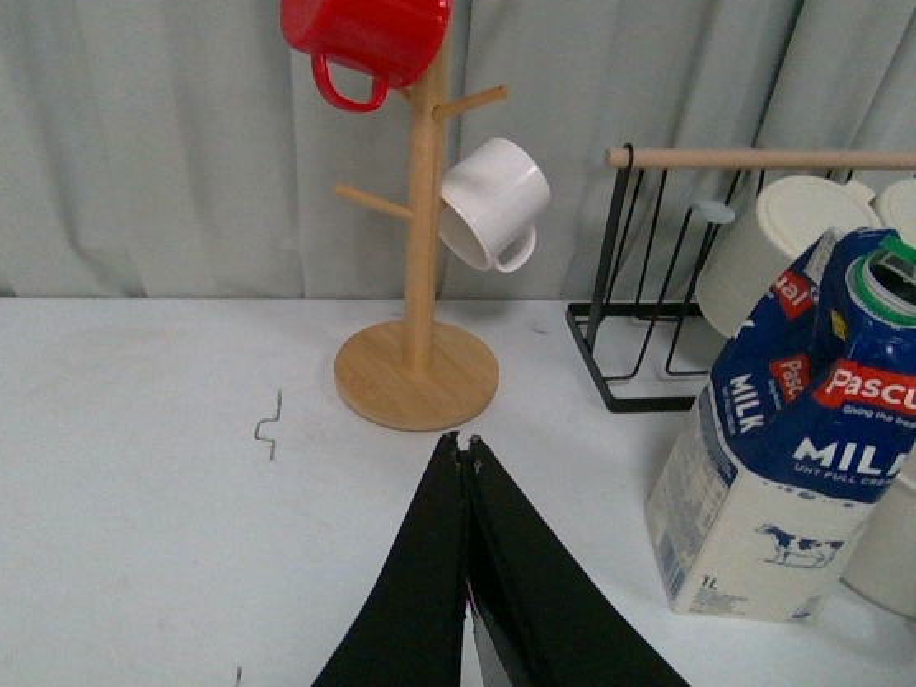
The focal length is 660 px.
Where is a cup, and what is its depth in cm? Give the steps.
Position in the image: (496, 191)
Opposite edges: (471, 266), (511, 142)
Apparent size = √((511 − 471)² + (266 − 142)²) = 130 px
Physical size ≈ 9.1 cm
Depth = focal length × physical size ÷ apparent size = 660 × 9.1 ÷ 130 = 46.2 cm
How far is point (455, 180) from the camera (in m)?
0.445
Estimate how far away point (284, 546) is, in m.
0.386
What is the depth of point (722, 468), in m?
0.308
